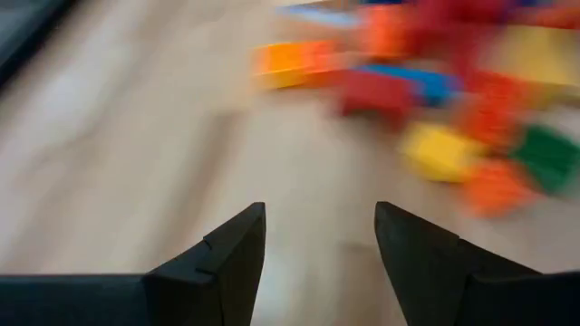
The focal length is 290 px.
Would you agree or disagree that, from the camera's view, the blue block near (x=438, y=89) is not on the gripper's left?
Agree

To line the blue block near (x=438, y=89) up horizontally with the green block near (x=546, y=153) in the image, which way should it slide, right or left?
Right

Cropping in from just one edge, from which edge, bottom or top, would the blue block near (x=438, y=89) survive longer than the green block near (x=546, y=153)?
Bottom

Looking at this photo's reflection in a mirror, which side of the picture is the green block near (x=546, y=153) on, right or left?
Left

